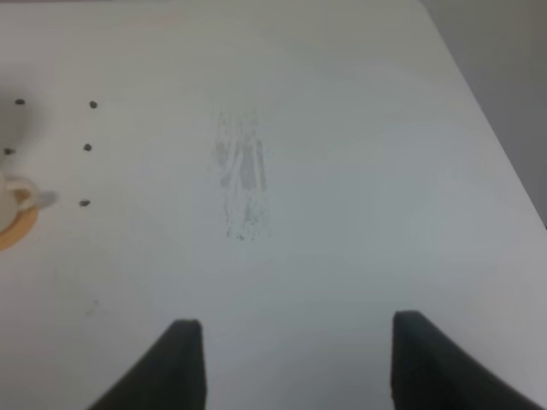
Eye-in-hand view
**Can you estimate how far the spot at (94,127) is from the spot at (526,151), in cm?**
45.8 cm

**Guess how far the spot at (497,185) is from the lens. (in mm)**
495 mm

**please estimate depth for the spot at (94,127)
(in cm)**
51.5 cm

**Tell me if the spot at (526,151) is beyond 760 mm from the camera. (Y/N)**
N

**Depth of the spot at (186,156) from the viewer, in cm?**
49.5 cm

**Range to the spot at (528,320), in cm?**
40.2 cm

